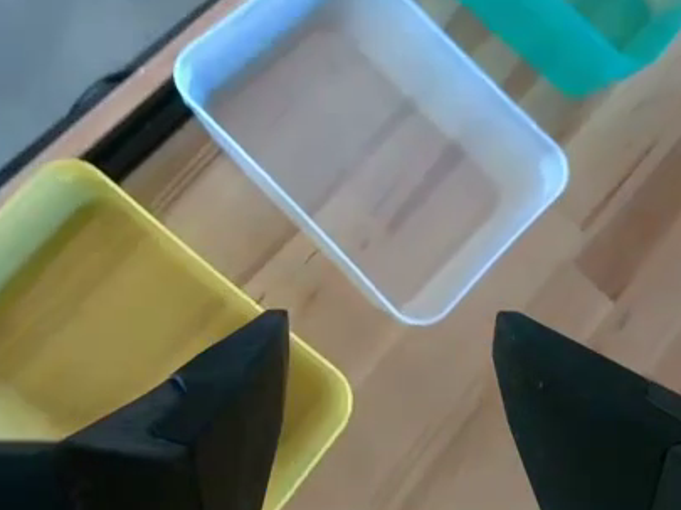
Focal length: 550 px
From the tips of the fingers, how far is it to the yellow bin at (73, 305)? In m, please. Reply in plain English.
The yellow bin is 0.254 metres away.
